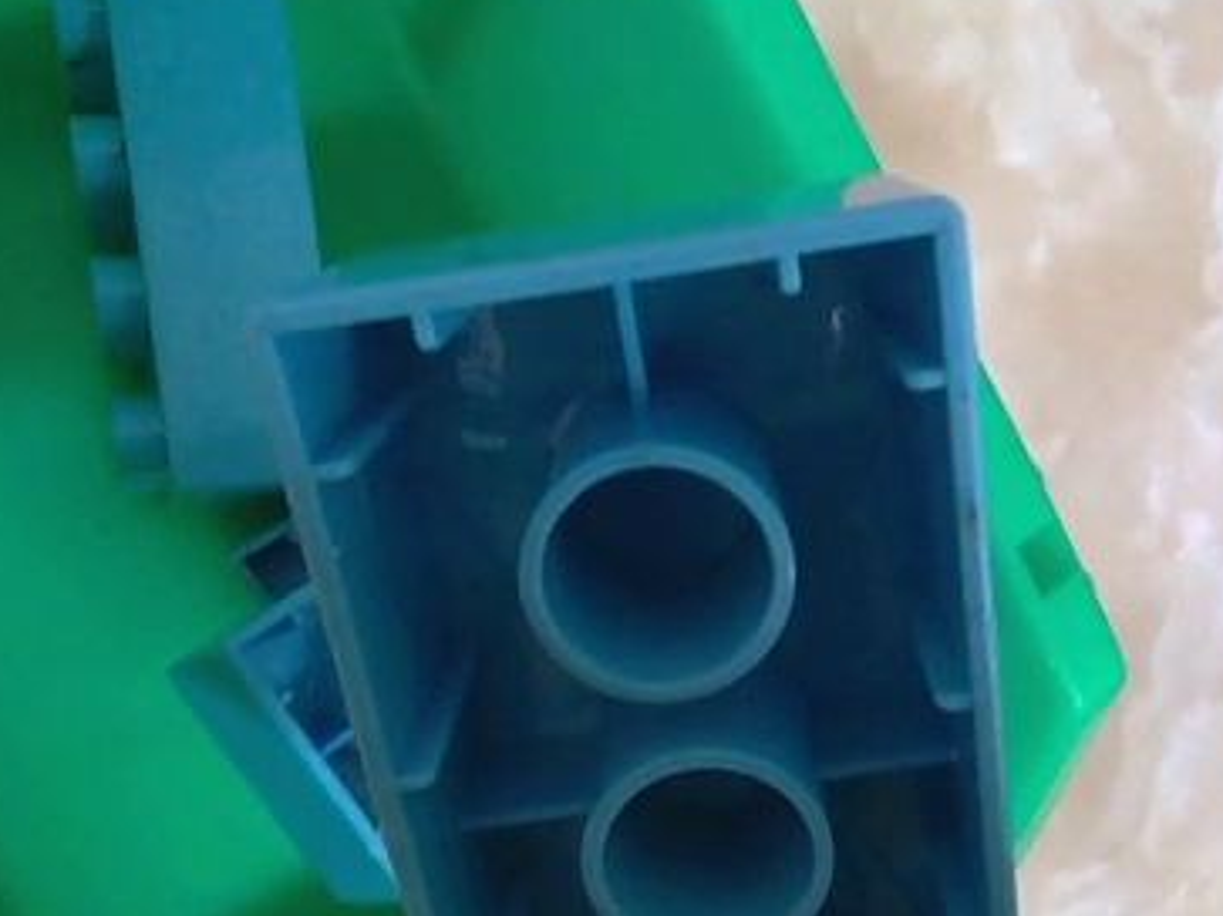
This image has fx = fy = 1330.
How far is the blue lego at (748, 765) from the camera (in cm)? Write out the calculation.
True size ≈ 3.0 cm
Edge pixels: (379, 812), (994, 735)
Size in pixels = √((994 − 379)² + (812 − 735)²) = 620 px
Distance = focal length × true size / size in pixels = 1330 × 3.0 / 620 = 6.4 cm
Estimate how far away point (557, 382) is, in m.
0.069
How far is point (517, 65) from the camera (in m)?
0.166
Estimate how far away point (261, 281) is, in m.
0.150
